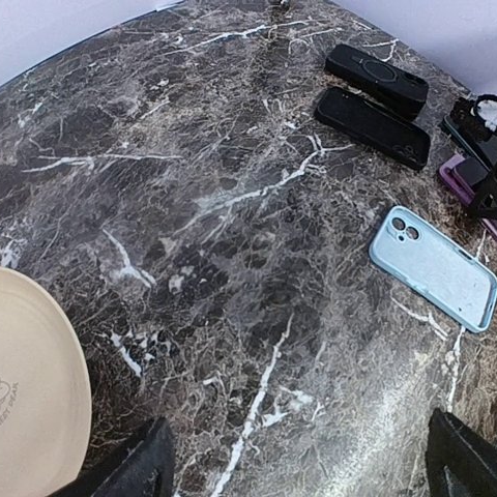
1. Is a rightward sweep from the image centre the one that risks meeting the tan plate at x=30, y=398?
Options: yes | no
no
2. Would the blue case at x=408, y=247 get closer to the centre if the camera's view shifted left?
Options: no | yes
no
